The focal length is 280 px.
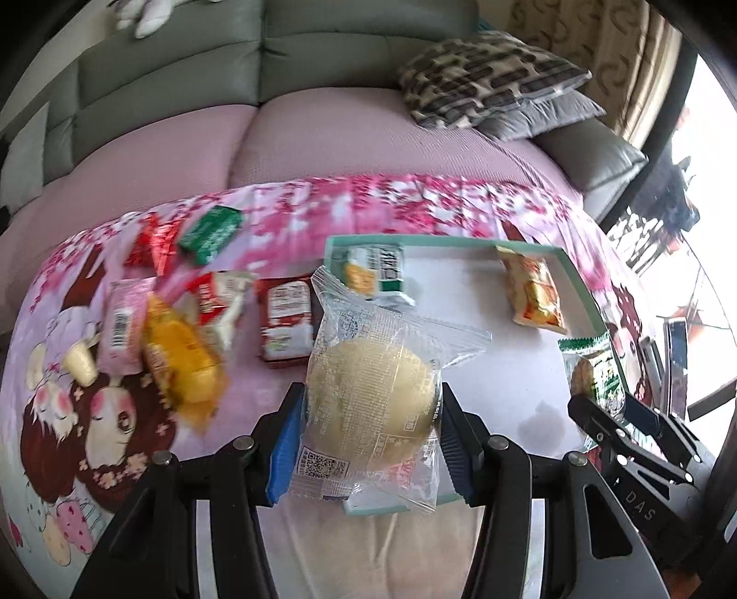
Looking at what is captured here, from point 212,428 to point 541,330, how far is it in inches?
12.54

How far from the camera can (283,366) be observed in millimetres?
212

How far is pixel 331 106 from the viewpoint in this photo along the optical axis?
1.669 feet

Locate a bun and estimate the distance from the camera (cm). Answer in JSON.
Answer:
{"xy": [373, 396], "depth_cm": 9.7}

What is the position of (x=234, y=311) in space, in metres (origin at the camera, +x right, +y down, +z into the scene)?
(-0.115, -0.005, 0.225)

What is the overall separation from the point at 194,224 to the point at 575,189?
774 mm

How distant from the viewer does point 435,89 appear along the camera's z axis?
1.396 ft

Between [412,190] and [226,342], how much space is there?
29.7 centimetres

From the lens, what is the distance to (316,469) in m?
0.099

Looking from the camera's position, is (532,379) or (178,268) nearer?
(532,379)

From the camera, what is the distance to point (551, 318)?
0.755 ft

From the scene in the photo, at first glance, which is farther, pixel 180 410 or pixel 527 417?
pixel 527 417

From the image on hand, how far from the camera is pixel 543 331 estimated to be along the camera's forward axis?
0.835ft

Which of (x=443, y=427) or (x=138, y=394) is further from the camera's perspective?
(x=138, y=394)

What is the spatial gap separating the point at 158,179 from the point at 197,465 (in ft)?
1.763

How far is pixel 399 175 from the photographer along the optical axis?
375 mm

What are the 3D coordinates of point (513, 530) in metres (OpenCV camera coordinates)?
(0.031, 0.045, 0.041)

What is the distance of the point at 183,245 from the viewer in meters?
0.246
